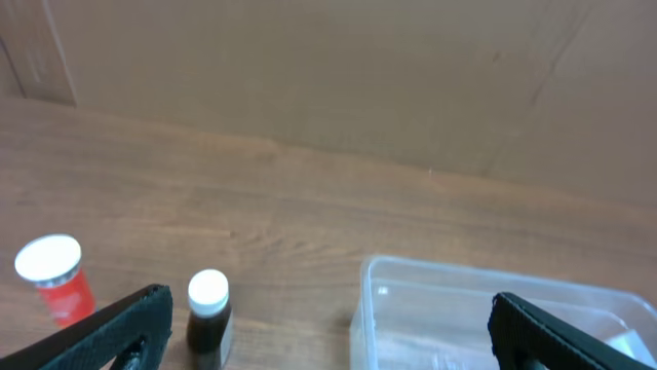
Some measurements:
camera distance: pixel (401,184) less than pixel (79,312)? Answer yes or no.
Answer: no
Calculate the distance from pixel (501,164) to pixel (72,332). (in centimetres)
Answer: 73.1
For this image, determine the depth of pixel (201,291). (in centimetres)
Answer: 25.7
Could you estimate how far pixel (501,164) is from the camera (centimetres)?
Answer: 67.4
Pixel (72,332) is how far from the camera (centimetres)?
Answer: 6.4
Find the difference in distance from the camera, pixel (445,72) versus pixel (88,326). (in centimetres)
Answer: 49.2
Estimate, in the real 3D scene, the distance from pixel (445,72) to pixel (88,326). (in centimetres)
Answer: 59.0
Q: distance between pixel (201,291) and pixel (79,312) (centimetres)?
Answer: 9.3
